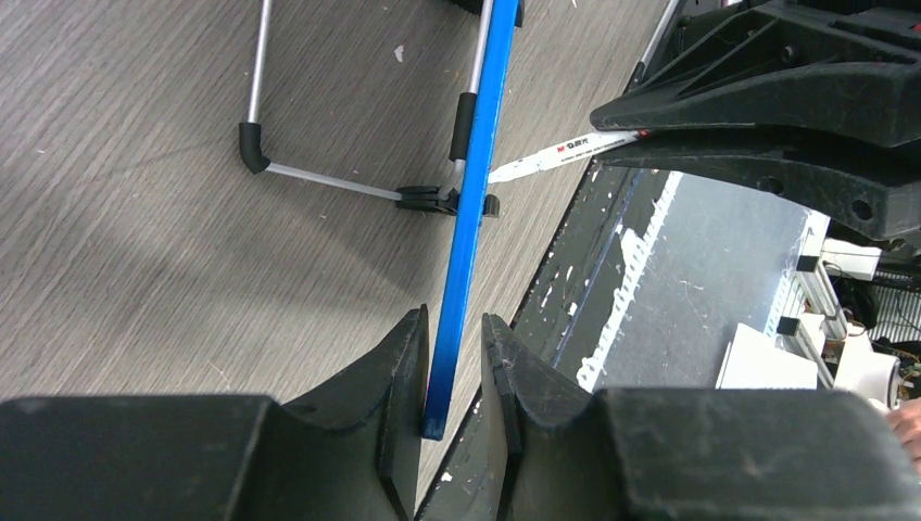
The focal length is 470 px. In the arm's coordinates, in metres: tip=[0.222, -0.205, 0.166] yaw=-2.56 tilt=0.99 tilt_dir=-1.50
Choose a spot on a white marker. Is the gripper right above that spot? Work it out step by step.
White marker: at (593, 143)
Going straight down, the gripper lands at: (298, 282)
Gap right in the picture ≈ 0.099 m
Gap up in the picture ≈ 0.071 m
Picture right, in the arm's axes = (cos(yaw), sin(yaw)) = (cos(-2.56), sin(-2.56)) = (-0.836, -0.549)
Picture up, in the arm's axes = (-sin(yaw), cos(yaw)) = (0.549, -0.836)
Move = gap right × picture right + gap up × picture up = 0.099 × (-0.836, -0.549) + 0.071 × (0.549, -0.836) = (-0.044, -0.114) m
Goal = tip + move = (0.222, -0.205) + (-0.044, -0.114) = (0.178, -0.319) m
Length of the move = √((-0.044)² + (-0.114)²) = 0.122 m
Lined up (within 0.02 m)? 0.122 ≥ 0.02, so no
